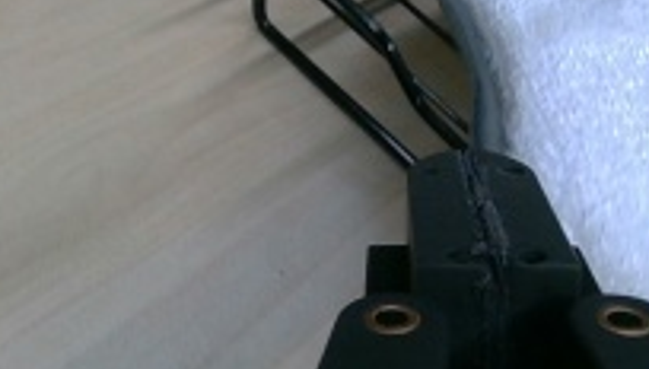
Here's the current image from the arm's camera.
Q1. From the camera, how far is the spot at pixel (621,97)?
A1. 153 millimeters.

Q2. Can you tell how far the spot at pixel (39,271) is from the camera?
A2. 173 millimeters.

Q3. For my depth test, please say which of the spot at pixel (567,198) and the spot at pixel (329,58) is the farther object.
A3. The spot at pixel (329,58).

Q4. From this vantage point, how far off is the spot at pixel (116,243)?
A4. 179 millimeters.

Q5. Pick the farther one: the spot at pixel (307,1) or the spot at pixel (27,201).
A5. The spot at pixel (307,1).

